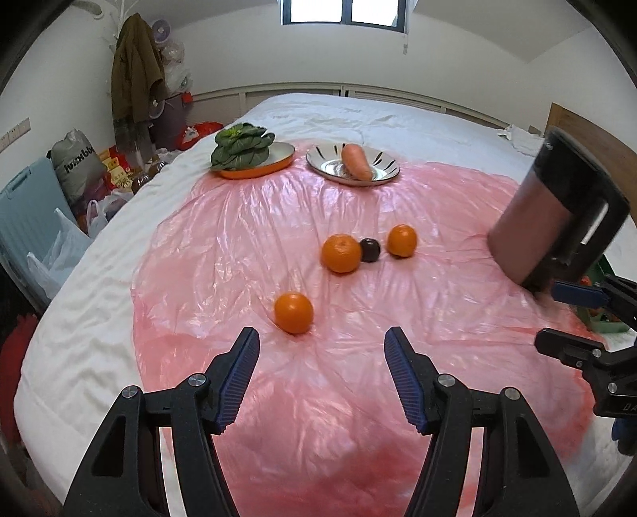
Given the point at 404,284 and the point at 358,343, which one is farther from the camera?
the point at 404,284

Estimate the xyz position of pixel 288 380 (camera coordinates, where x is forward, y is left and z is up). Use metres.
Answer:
(0.177, 0.025, -0.088)

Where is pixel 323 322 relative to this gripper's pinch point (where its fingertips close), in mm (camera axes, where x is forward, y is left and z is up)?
(97, -4, -17)

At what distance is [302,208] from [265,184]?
0.296 ft

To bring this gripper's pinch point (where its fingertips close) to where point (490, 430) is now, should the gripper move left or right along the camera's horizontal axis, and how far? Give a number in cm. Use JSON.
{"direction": "right", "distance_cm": 5.7}

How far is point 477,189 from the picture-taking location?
0.424 m

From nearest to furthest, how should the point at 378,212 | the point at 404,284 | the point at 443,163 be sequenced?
the point at 404,284
the point at 378,212
the point at 443,163

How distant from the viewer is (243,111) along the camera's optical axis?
1.636 metres

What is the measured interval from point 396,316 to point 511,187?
504 mm

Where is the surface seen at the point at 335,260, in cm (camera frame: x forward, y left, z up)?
(26.5, -1.7, 0.8)

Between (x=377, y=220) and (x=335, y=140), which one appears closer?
(x=377, y=220)

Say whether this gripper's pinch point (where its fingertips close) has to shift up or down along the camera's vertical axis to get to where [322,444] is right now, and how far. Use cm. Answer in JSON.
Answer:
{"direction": "down", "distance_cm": 8.8}

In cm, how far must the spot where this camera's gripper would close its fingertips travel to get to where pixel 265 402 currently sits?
8.4

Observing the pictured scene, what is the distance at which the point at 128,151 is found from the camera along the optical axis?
3.906 feet

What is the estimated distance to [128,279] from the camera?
0.235 meters

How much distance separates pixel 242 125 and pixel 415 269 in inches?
17.22

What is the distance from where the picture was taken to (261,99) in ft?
5.153

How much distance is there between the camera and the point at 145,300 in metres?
0.214

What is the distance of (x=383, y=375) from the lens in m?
0.179

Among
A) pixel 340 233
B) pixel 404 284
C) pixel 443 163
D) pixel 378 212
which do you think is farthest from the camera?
pixel 443 163

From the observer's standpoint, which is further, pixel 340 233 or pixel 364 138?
pixel 364 138

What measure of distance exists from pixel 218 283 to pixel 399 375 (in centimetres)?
20.6

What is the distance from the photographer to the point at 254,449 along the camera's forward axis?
0.438 ft

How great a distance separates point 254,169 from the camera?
414 millimetres

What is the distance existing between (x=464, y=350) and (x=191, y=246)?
0.322 m

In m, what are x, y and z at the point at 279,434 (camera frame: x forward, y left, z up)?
(0.143, 0.029, -0.119)

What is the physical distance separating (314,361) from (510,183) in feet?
1.985
